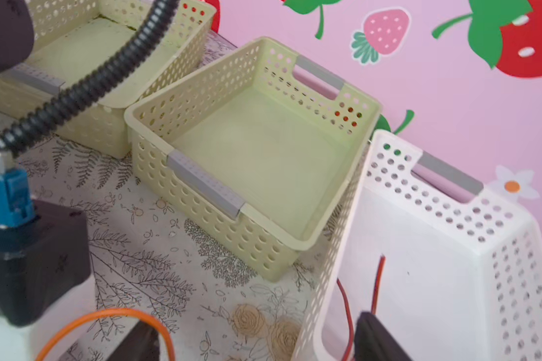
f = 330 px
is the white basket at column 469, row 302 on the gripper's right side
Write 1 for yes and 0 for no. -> 1
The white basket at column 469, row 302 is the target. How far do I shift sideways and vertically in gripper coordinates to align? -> 9.8 in right; 9.4 in down
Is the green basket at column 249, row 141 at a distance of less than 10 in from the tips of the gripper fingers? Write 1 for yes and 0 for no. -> 0
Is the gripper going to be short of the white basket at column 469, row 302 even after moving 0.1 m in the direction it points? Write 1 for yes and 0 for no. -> 1
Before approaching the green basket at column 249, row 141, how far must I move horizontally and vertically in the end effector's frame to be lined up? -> 0.3 in left; 4.6 in down
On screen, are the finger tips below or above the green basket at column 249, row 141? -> below
